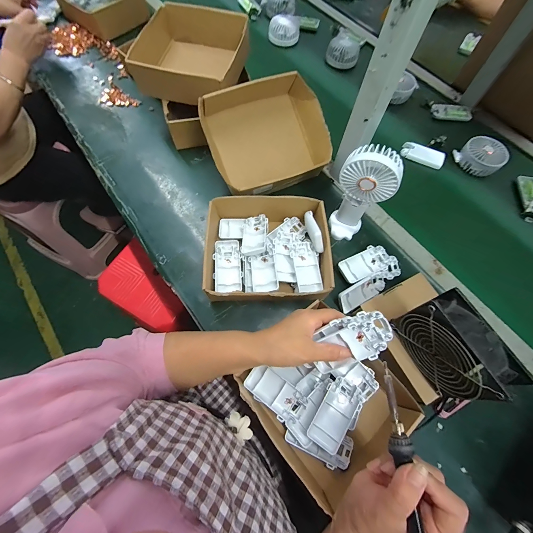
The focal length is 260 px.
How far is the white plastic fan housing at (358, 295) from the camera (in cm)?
46.9
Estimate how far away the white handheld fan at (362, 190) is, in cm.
45.2
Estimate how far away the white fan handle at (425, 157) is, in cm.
62.2
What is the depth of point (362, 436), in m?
0.35
